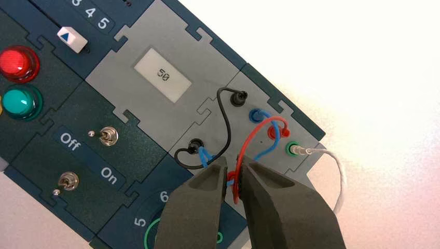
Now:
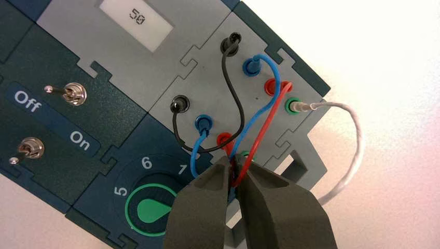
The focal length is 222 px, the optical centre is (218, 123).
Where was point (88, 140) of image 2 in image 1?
[116, 176]
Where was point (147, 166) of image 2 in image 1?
[165, 200]
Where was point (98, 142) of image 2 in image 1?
[124, 178]
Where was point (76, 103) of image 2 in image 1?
[108, 144]
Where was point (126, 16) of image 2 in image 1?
[154, 75]
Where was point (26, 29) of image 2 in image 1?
[77, 85]
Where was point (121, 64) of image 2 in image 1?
[148, 112]
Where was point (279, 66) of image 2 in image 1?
[280, 115]
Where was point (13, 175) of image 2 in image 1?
[49, 205]
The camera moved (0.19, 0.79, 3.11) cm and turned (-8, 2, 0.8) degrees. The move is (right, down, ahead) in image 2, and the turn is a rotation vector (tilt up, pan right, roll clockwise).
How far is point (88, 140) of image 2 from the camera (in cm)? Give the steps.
Match in image 1: (116, 176)
Lens distortion: small
Corrected for the turn = (116, 176) rotated by (8, -2, -0.8) degrees = (110, 146)
Shift in x = 110 − 88 = 22 px
Pixels from centre = 110 − 218 = -108 px
Depth = (focal length × move right − pixels from centre × move ahead) / shift = (222 × 0.19 − (-108) × 3.11) / 22 = (42.18 − (-335.88)) / 22 = 378.06 / 22 = 17.2 cm
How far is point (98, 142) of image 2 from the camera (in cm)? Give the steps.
Match in image 1: (124, 178)
Lens distortion: small
Corrected for the turn = (124, 178) rotated by (8, -2, -0.8) degrees = (118, 148)
Shift in x = 118 − 98 = 20 px
Pixels from centre = 118 − 218 = -100 px
Depth = (focal length × move right − pixels from centre × move ahead) / shift = (222 × 0.19 − (-100) × 3.11) / 20 = (42.18 − (-311)) / 20 = 353.18 / 20 = 17.7 cm
